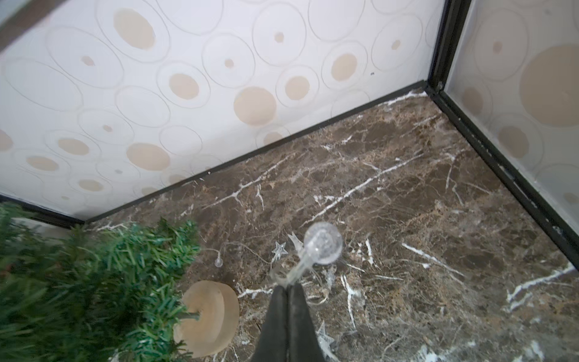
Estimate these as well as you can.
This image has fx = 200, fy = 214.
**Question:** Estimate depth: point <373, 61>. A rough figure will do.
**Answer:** The camera is separated from point <373, 61> by 46cm.

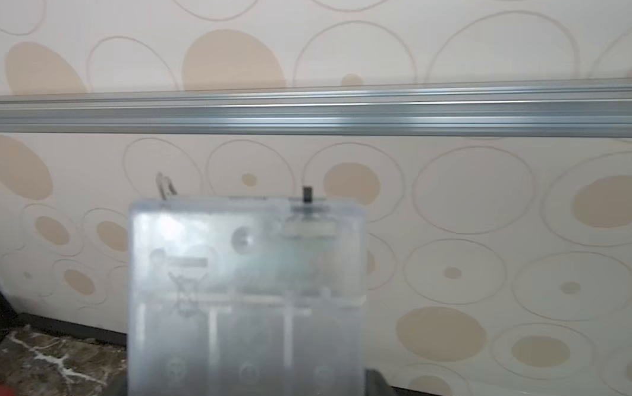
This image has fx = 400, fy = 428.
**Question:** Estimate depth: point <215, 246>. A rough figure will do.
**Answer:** The camera is separated from point <215, 246> by 7cm.

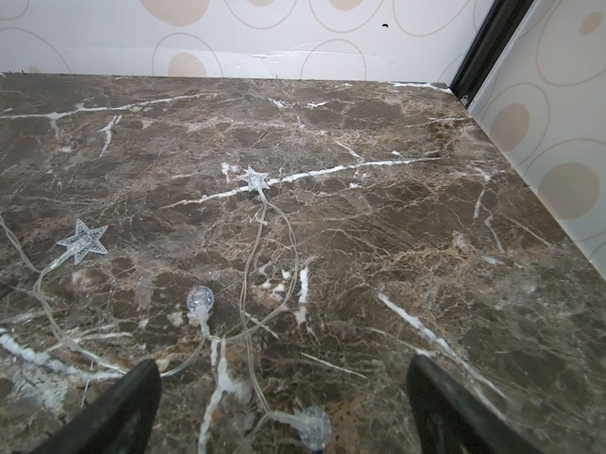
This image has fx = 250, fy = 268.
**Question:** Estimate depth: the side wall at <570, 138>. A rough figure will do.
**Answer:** The camera is separated from the side wall at <570, 138> by 30cm.

